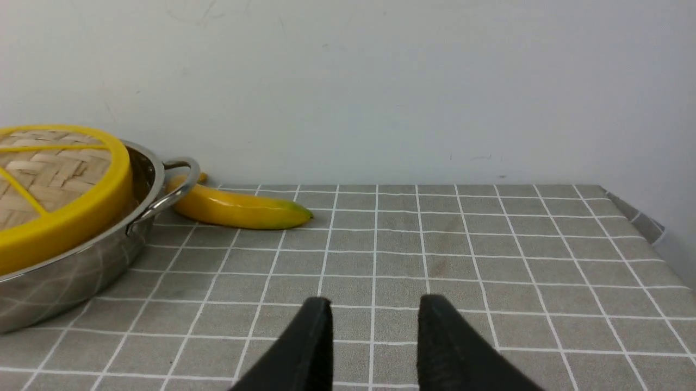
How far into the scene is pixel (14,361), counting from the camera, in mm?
Looking through the camera, pixel (14,361) is about 366 millimeters away.

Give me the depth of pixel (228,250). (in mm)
Looking through the camera, pixel (228,250) is about 484 millimeters away.

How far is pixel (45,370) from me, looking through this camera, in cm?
Relative to the camera, pixel (45,370) sits at a depth of 35.8 centimeters.

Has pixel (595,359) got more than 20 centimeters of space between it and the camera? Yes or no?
Yes.

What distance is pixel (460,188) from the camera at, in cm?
Pixel (460,188) is at a depth of 59.4 centimeters.

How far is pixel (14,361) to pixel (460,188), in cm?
Taking depth into account, pixel (14,361) and pixel (460,188) are 46.2 centimeters apart.

